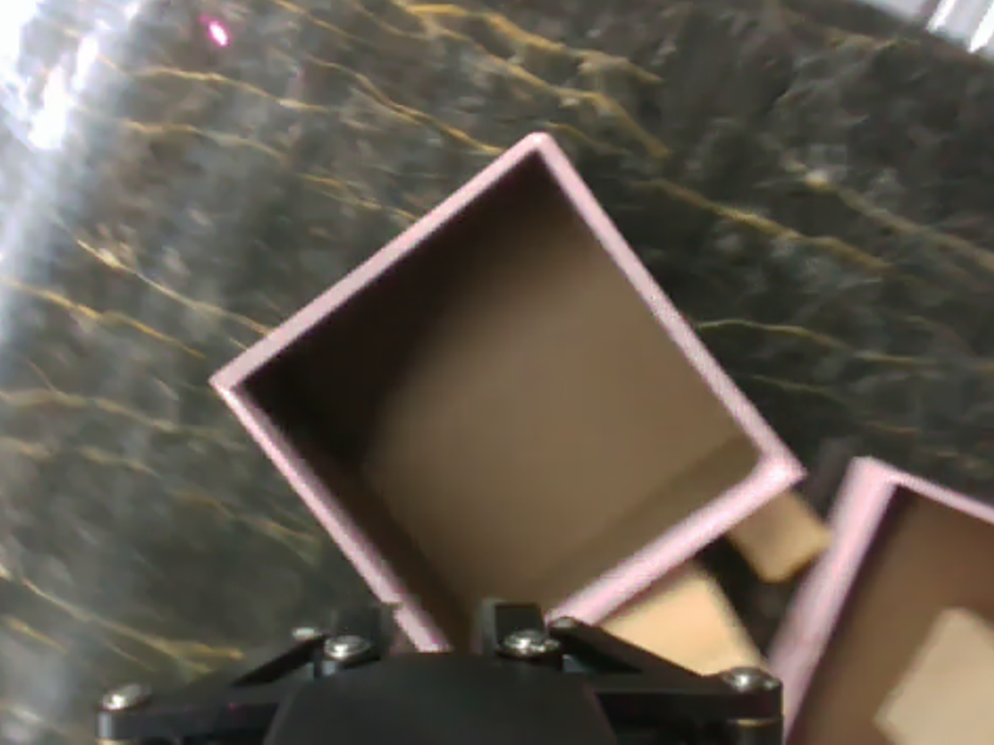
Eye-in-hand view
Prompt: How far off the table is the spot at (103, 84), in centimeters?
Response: 0.0

